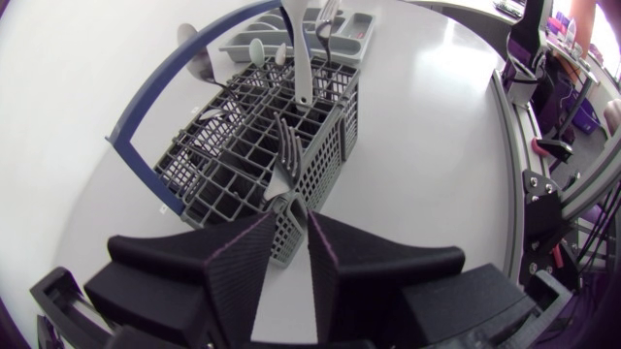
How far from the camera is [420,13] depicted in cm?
58.7

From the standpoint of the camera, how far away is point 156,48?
0.521 meters

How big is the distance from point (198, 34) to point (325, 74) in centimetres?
14.7

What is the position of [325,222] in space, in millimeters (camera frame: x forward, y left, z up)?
(82, -9, -25)

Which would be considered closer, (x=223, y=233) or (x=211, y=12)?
(x=223, y=233)

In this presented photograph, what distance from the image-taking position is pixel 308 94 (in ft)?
0.642

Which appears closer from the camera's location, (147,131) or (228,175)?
(228,175)

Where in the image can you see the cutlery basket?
[330,136]

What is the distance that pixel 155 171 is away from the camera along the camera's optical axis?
187mm

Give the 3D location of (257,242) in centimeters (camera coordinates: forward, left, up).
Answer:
(7.9, 1.7, -3.3)

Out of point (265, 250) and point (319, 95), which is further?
point (319, 95)

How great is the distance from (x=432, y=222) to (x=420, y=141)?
0.127 metres

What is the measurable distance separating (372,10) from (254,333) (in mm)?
906

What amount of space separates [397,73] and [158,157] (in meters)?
0.519

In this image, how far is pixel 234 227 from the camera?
0.237 feet

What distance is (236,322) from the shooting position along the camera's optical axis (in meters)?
0.055

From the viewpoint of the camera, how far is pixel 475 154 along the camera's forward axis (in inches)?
10.38

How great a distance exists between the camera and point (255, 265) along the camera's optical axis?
76 mm
